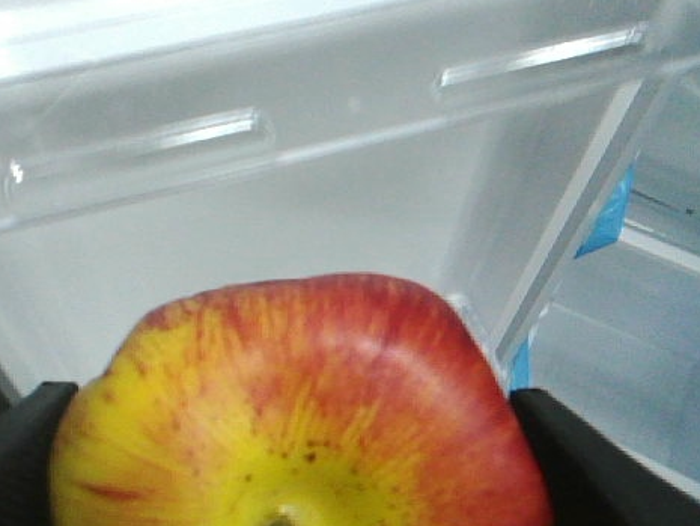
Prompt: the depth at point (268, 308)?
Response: About 4.0 in.

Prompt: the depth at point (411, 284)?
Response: About 4.5 in.

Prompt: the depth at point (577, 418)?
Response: About 4.3 in.

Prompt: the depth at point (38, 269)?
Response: About 14.2 in.

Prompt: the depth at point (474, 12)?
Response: About 10.9 in.

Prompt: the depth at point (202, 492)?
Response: About 3.6 in.

